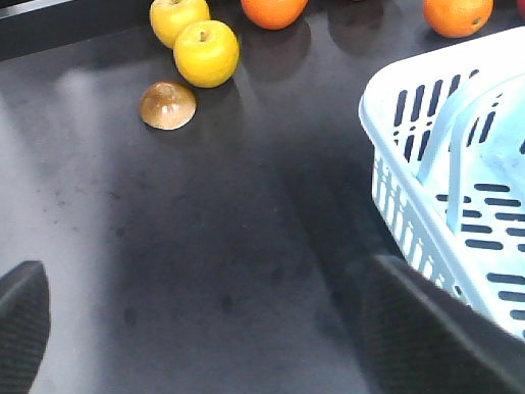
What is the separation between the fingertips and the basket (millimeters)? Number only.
235
